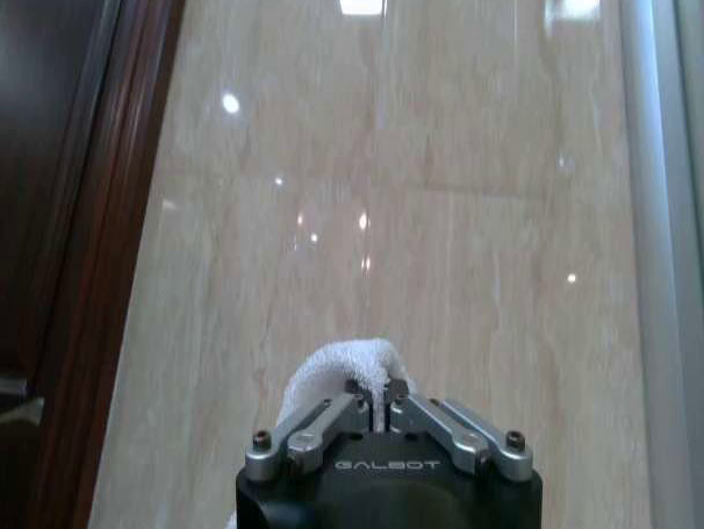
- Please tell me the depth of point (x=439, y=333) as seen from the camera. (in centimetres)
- About 38.3 cm from the camera.
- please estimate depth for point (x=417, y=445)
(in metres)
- Maybe 0.138 m.
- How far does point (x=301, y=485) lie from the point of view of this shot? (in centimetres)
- I'd estimate 11.8 cm.
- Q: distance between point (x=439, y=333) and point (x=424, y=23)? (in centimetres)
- Best guess: 27.6 cm.
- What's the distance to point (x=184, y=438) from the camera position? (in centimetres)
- Maybe 38.7 cm.
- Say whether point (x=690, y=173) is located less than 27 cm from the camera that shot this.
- Nope
